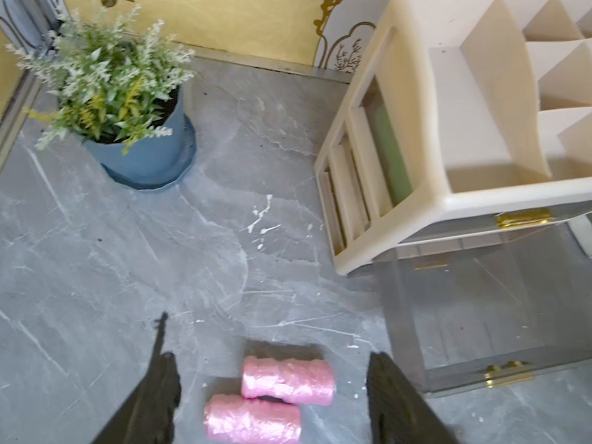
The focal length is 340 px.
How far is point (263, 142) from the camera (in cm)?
51.4
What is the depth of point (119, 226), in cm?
44.2
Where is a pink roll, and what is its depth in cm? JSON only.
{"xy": [241, 420], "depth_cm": 34.4}
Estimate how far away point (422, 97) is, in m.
0.23
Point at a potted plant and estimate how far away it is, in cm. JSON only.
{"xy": [114, 75], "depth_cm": 31.8}
